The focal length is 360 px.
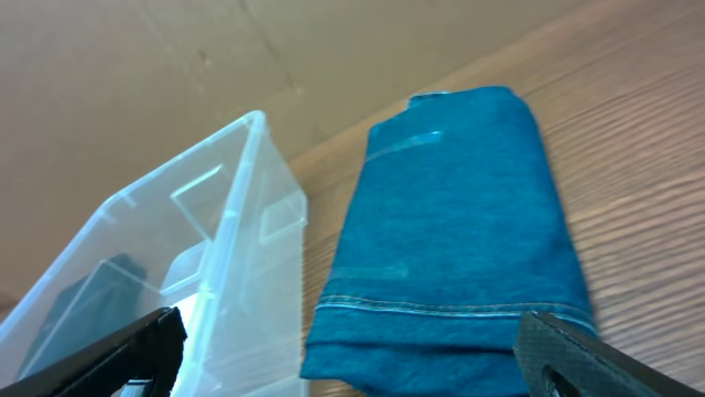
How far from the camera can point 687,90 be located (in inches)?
12.44

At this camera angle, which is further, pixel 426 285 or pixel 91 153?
pixel 91 153

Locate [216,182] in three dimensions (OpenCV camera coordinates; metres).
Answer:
(-0.185, -0.020, 0.498)

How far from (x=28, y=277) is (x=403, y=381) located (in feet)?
3.07

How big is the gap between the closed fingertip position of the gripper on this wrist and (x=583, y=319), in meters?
0.16

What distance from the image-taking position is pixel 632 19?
1.439 feet

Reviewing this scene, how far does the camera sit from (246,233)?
0.30 meters

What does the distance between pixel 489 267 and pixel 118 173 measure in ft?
2.22

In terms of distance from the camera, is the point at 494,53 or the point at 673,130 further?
the point at 494,53

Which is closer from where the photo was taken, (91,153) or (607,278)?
(607,278)

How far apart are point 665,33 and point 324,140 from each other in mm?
471

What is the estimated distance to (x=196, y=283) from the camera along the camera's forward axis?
47.8 centimetres

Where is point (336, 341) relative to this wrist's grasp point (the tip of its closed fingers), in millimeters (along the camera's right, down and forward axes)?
(-8, 59, 139)

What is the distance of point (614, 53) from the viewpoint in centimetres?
40.7

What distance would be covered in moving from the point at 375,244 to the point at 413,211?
0.138 feet

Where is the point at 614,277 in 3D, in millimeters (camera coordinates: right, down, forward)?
(175, 53, 234)

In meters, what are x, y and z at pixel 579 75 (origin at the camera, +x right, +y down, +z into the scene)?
(0.265, -0.140, 0.407)

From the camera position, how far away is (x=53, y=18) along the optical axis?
51.8 centimetres

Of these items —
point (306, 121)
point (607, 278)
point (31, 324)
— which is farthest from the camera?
point (306, 121)

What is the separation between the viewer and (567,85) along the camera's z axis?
40.5cm

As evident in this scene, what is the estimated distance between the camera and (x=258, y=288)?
30.0cm

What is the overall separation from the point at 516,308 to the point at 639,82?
0.989ft

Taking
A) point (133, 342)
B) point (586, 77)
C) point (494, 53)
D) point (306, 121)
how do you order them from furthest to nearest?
point (306, 121)
point (494, 53)
point (586, 77)
point (133, 342)

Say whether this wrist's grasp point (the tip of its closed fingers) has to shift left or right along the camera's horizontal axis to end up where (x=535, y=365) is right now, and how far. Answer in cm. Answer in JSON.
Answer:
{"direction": "right", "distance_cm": 4.5}

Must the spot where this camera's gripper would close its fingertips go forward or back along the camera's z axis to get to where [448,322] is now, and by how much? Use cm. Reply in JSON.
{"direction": "forward", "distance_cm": 11.9}

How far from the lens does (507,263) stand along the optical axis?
231 millimetres

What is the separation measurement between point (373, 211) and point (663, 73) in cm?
31.5
